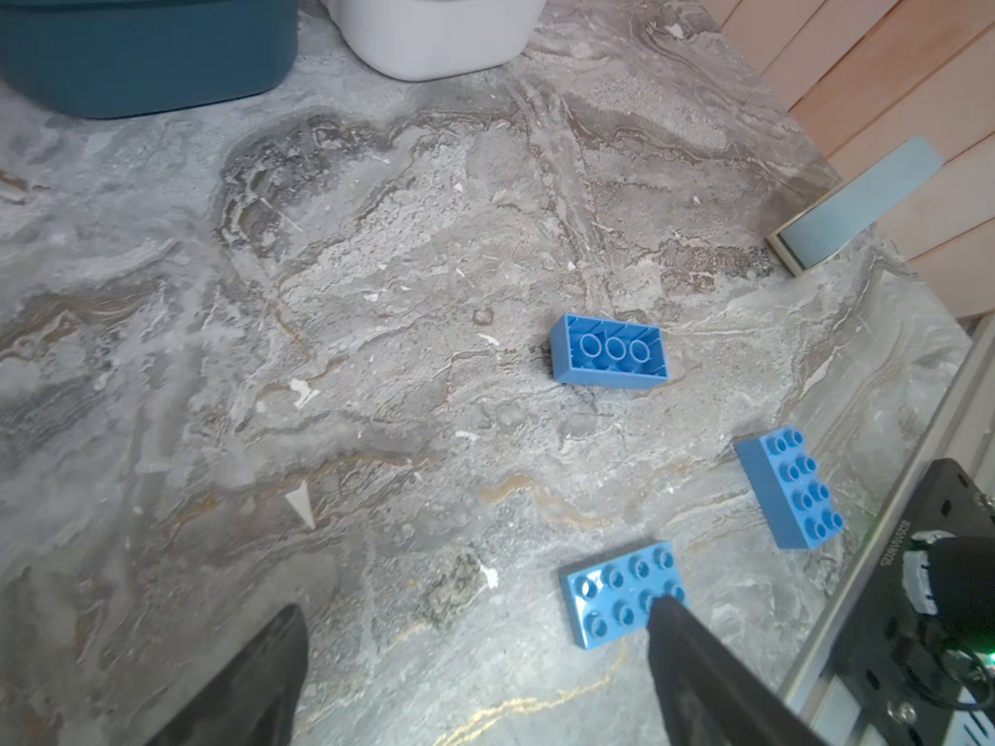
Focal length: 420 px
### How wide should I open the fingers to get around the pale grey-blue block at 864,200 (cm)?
~3.2 cm

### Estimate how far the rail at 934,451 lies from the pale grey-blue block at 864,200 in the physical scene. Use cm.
~19.1 cm

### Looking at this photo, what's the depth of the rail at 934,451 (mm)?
~326 mm

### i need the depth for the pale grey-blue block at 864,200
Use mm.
~304 mm

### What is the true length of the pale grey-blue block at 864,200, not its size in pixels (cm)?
~14.6 cm

